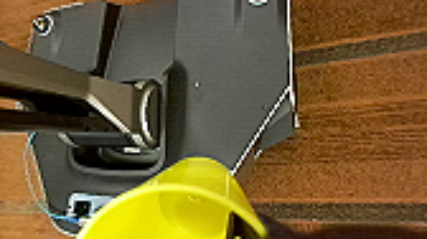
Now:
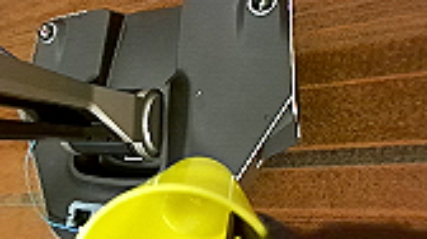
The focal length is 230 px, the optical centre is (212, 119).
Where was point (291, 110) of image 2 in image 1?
moved
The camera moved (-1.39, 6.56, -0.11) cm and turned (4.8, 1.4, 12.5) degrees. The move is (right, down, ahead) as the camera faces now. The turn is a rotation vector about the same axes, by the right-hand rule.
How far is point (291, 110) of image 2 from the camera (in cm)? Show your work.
In image 1: it moved, so can't triangulate
Depth ≈ 38.8 cm
